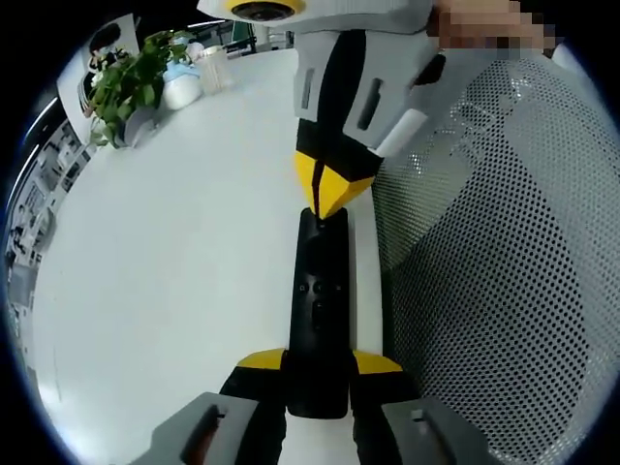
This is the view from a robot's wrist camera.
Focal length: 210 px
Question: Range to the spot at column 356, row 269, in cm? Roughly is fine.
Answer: 15cm

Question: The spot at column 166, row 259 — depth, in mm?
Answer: 162mm

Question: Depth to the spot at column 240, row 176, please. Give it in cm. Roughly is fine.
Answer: 21cm

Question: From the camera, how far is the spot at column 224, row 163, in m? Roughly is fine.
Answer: 0.22m

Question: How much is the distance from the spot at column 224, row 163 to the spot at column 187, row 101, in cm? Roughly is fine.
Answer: 39cm

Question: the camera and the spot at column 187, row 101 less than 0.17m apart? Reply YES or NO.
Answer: NO

